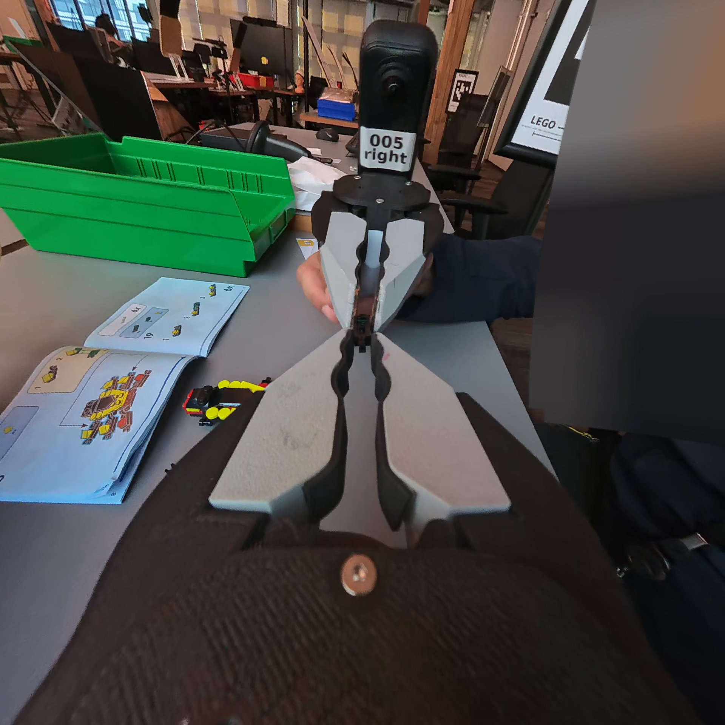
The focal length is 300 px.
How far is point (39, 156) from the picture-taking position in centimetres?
37.8

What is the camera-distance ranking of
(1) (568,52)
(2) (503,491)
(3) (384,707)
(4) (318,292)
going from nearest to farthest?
(3) (384,707) < (2) (503,491) < (4) (318,292) < (1) (568,52)

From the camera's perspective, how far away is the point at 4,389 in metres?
0.222

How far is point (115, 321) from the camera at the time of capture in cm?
28.6

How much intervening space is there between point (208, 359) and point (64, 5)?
7478 mm

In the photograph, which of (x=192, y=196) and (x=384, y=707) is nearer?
(x=384, y=707)

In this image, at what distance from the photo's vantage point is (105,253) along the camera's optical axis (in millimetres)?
373

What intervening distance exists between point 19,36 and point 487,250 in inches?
275.02

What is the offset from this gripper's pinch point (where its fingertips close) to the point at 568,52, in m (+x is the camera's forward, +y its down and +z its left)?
(0.352, -0.499, -0.341)

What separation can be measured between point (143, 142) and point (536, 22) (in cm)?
727.2

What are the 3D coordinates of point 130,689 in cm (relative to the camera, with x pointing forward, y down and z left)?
(3.9, 4.2, 3.0)

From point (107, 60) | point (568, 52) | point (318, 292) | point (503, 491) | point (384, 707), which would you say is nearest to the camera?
point (384, 707)

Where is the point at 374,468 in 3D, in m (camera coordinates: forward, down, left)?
(0.208, 0.072, -0.008)

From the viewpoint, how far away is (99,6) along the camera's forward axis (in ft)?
14.298

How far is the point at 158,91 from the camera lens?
2.560 m

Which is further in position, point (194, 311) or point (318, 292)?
point (194, 311)

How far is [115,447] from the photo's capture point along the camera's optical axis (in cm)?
18.8

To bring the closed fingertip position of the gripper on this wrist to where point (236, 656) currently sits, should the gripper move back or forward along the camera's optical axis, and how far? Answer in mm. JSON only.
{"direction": "back", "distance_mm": 111}

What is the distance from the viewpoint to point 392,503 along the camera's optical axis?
7.5cm

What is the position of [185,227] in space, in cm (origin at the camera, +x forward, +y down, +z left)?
(33.8, -15.1, 19.7)

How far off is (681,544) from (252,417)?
34.4 cm

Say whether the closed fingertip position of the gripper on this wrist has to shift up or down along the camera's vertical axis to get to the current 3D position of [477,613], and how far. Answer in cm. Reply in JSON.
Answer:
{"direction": "down", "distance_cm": 5.3}

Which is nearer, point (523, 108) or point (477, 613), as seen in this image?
point (477, 613)

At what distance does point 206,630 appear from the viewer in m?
0.044

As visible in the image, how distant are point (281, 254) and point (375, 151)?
10.14 inches

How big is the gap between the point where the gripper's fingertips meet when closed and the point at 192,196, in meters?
0.283

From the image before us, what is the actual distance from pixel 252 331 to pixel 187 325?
0.060 meters
